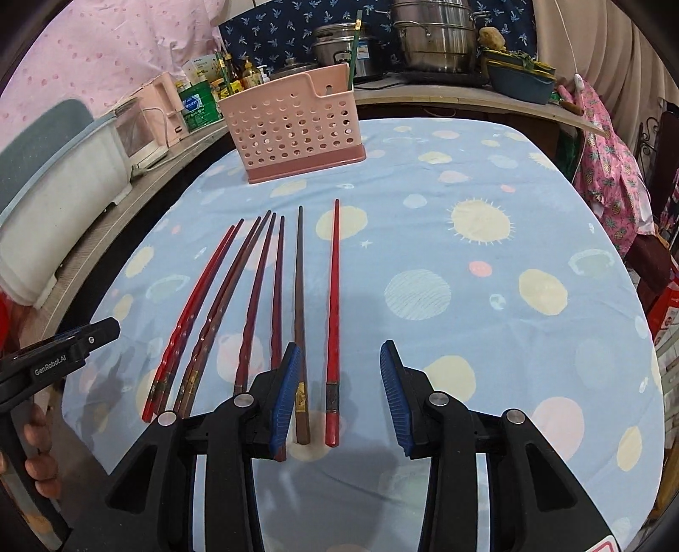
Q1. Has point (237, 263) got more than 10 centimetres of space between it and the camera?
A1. Yes

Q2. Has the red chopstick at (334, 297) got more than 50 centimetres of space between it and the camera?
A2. No

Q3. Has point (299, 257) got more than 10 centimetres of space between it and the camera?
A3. Yes

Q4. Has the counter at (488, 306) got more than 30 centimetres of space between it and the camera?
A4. No

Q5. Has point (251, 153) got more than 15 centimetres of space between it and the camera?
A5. Yes

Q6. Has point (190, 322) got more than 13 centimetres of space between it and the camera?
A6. Yes

